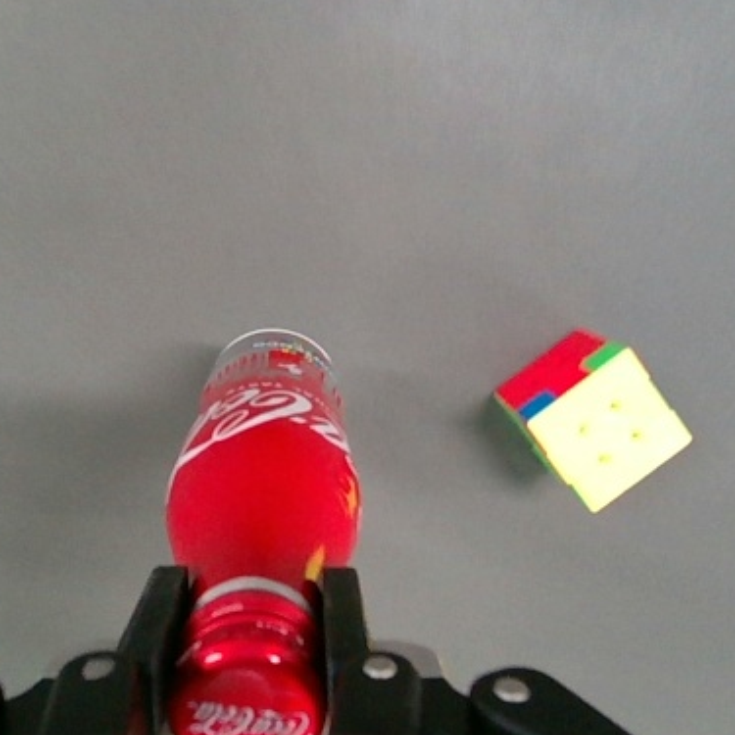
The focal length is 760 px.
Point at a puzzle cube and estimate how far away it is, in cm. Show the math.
Location: (587, 402)
Edges: (547, 352), (642, 477)
Apparent size = √((642 - 547)² + (477 - 352)²) = 157 px
True size ≈ 7.4 cm
Depth = focal length × true size / apparent size = 760 × 7.4 / 157 = 35.8 cm
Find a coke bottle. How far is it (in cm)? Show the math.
Location: (265, 485)
Edges: (173, 553), (349, 553)
Apparent size = 349 - 173 = 176 px
True size ≈ 4.0 cm
Depth = focal length × true size / apparent size = 760 × 4.0 / 176 = 17.3 cm
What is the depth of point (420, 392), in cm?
39.4
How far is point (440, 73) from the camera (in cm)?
36.1
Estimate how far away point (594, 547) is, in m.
0.42
